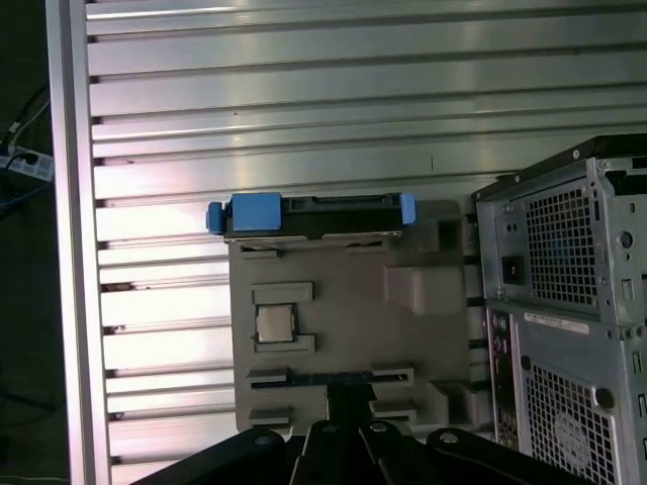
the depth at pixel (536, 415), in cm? ~29.7 cm
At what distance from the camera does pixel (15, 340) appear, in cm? ~116.1 cm
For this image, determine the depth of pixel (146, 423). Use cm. ~36.9 cm
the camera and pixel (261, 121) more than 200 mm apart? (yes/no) yes
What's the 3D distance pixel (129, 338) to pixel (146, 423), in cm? ~8.0 cm
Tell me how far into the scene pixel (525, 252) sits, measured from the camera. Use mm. ~322 mm
